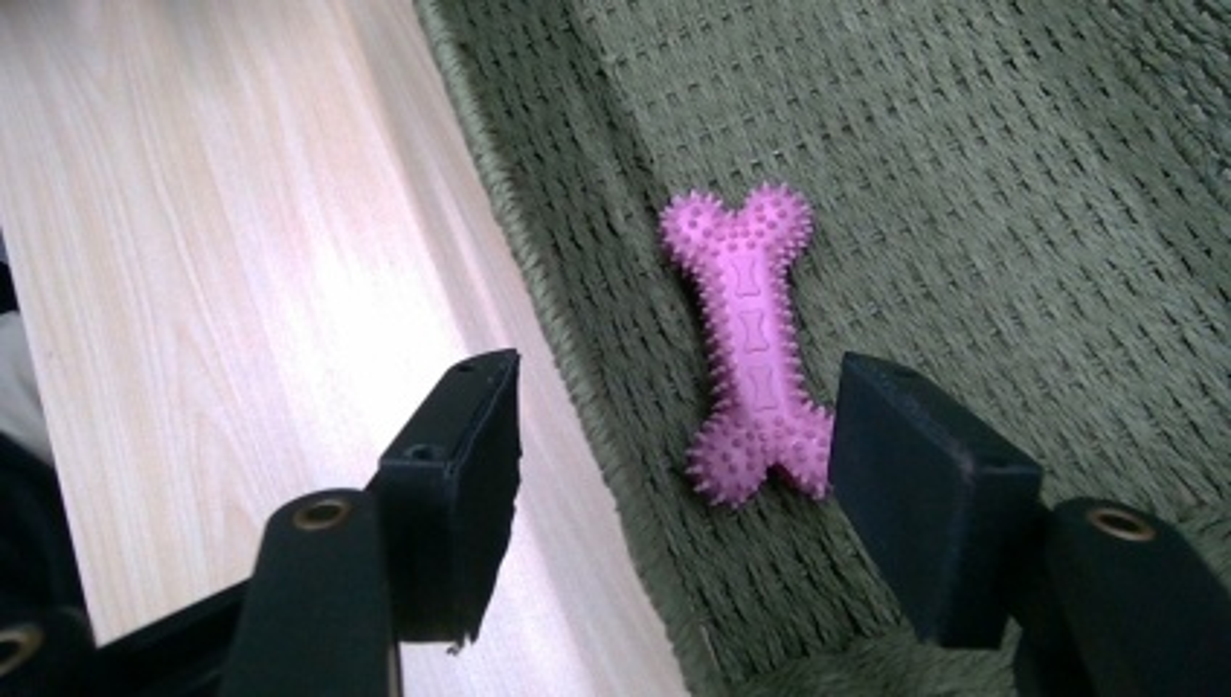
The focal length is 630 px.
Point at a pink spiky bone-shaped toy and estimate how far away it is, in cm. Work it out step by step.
Pixel: (753, 341)
Edges: (734, 209), (762, 483)
Size in the image = sqrt((762 - 734)^2 + (483 - 209)^2) = 275 px
Actual size ≈ 10.0 cm
Depth = focal length * actual size / size in the image = 630 * 10.0 / 275 = 22.9 cm
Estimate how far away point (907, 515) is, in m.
0.080
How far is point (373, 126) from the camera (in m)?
0.299
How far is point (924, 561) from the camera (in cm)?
7.6
